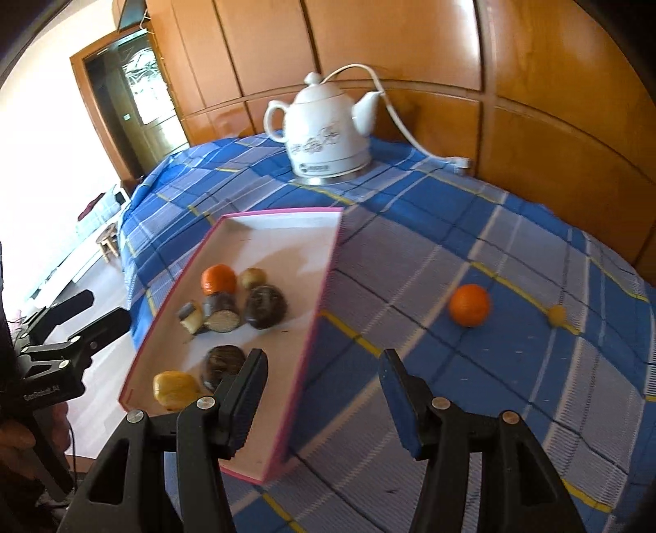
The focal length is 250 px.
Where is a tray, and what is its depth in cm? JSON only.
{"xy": [290, 243], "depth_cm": 31.9}
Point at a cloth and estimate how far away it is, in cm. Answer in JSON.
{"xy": [424, 230], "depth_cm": 29.7}
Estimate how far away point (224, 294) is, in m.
0.24
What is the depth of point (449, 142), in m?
0.38
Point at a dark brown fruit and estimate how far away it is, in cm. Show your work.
Position in the image: (265, 310)
Endpoints: (255, 327), (275, 287)
Size in the image = √((275 - 255)² + (327 - 287)²) = 45 px
Physical size ≈ 4.3 cm
Distance from the camera = focal length × physical size / size in the image = 250 × 4.3 / 45 = 23.9 cm
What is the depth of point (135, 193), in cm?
64.7
